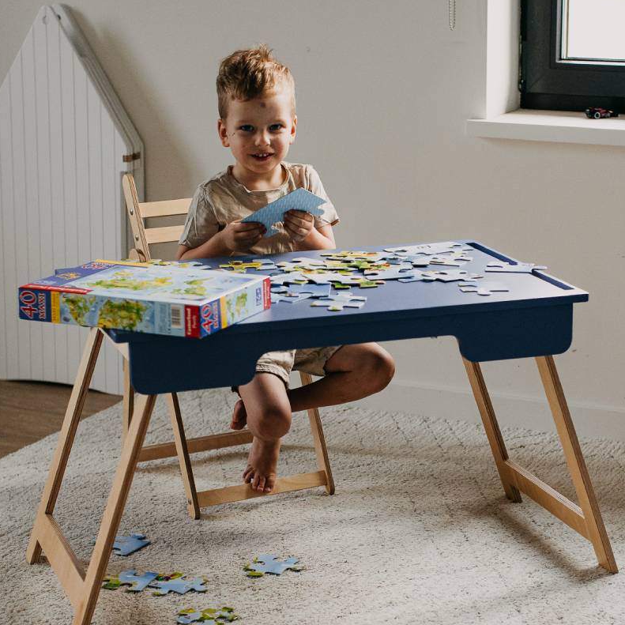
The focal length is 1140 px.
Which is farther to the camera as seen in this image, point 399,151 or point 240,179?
point 399,151

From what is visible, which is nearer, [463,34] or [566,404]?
[566,404]

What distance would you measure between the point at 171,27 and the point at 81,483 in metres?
1.40

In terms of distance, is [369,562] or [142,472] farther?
[142,472]

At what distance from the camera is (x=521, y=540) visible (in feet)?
8.22

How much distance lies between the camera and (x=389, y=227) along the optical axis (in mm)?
3279

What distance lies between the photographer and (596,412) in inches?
124

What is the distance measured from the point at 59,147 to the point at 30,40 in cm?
33

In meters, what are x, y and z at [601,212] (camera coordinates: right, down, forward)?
(0.77, -0.27, 3.04)

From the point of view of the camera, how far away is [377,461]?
2990mm

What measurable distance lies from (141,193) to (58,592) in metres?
1.56

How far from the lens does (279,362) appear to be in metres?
2.45

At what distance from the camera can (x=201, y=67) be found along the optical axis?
3.39 metres

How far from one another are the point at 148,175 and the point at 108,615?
5.54 ft

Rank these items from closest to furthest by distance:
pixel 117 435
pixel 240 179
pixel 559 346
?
pixel 559 346
pixel 240 179
pixel 117 435

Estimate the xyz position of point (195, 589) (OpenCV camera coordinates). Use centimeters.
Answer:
(-24, 56, 229)

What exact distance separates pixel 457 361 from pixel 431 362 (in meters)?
0.08

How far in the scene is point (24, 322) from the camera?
146 inches

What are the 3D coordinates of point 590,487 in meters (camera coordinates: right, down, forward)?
(0.57, 0.36, 2.32)

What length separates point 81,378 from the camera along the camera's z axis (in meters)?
2.33

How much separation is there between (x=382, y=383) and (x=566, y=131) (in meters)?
0.97

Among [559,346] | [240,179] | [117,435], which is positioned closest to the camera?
[559,346]

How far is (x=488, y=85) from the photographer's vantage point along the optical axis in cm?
309
